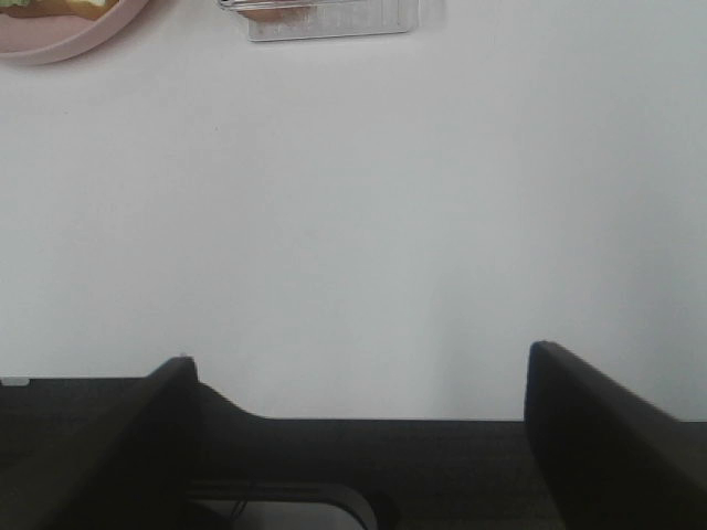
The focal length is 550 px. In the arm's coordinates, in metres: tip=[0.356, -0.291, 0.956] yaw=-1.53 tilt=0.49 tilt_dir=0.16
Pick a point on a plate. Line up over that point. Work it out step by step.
Plate: pixel (45, 39)
Going straight down, the gripper lands at: (366, 338)
Offset right in the picture ≈ -0.234 m
Offset up in the picture ≈ 0.212 m
Picture right, in the arm's axes = (cos(yaw), sin(yaw)) = (cos(-1.53), sin(-1.53)) = (0.041, -0.999)
Picture up, in the arm's axes = (-sin(yaw), cos(yaw)) = (0.999, 0.041)
Move = offset right × picture right + offset up × picture up = -0.234 × (0.041, -0.999) + 0.212 × (0.999, 0.041) = (0.202, 0.242) m
New position = tip + move = (0.356, -0.291) + (0.202, 0.242) = (0.558, -0.049) m
Distance to move = √(0.202² + 0.242²) = 0.315 m
Already lined up (within 0.02 m)? 0.315 ≥ 0.02, so no
